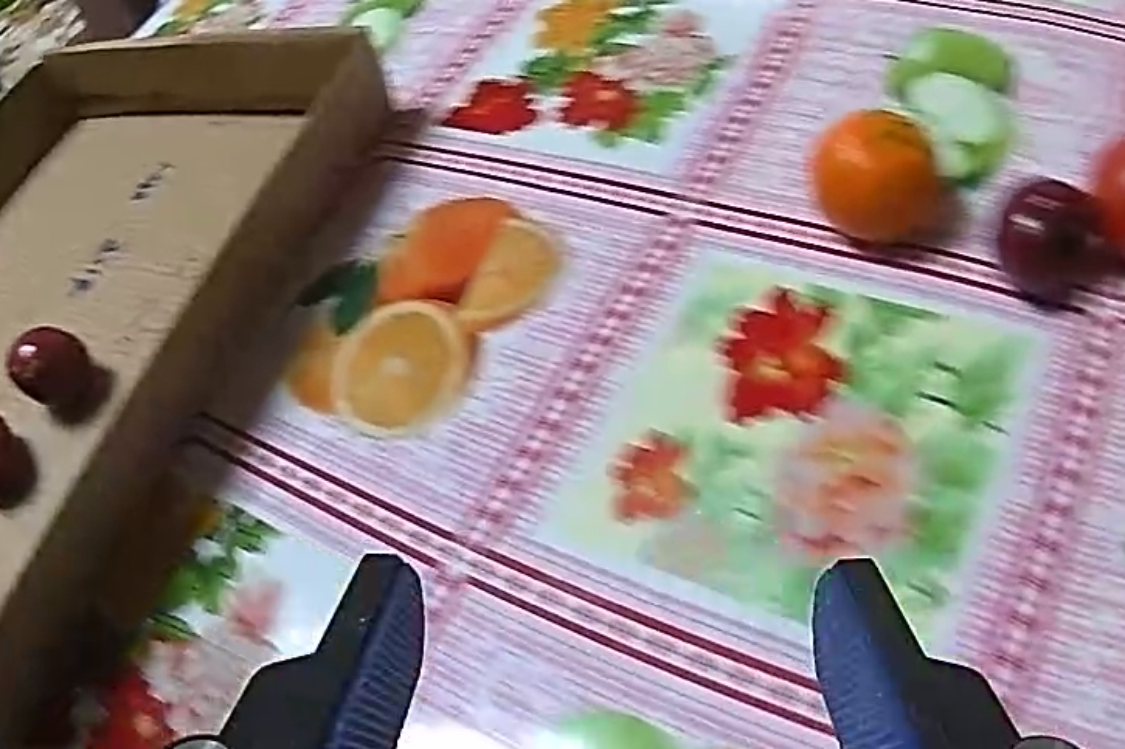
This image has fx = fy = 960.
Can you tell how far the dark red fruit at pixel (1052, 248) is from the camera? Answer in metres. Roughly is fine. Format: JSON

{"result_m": 0.22}

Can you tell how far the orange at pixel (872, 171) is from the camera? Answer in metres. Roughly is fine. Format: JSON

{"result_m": 0.23}

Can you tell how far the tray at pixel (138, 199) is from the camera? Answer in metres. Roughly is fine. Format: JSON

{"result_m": 0.34}

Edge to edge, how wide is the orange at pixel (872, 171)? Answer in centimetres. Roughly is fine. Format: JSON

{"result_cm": 3}

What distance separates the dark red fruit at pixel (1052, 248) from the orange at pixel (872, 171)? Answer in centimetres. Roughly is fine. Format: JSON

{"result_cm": 5}

